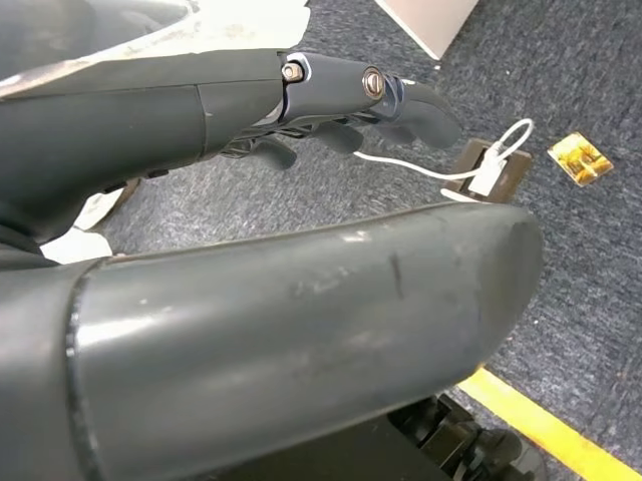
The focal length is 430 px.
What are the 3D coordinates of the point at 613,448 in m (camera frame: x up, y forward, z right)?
(-0.215, 0.436, 0.301)

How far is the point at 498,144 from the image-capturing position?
565 millimetres

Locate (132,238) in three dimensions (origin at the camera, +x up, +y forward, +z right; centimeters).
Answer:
(0.3, 93.5, -40.2)

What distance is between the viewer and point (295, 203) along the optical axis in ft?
2.40

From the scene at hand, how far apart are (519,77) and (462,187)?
0.17 metres

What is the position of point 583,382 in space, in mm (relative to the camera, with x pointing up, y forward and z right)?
(-155, 463, 287)

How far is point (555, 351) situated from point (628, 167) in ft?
0.75

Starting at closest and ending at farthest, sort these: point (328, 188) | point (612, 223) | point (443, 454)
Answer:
point (443, 454)
point (612, 223)
point (328, 188)

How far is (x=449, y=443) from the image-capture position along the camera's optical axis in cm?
20.4

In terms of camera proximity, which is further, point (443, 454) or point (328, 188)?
point (328, 188)

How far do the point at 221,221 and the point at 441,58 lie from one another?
18.54 inches

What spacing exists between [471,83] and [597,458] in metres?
0.49

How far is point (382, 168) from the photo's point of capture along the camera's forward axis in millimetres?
659

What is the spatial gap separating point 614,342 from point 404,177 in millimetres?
332

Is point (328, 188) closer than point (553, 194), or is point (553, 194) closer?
point (553, 194)

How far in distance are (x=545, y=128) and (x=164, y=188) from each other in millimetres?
728

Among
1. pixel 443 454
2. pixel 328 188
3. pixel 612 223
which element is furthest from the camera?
pixel 328 188

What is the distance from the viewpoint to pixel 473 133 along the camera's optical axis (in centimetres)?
59.6

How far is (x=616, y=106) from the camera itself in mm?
511

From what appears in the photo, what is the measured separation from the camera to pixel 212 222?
0.82 metres

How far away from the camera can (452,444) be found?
0.20 meters

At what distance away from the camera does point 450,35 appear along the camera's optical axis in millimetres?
638
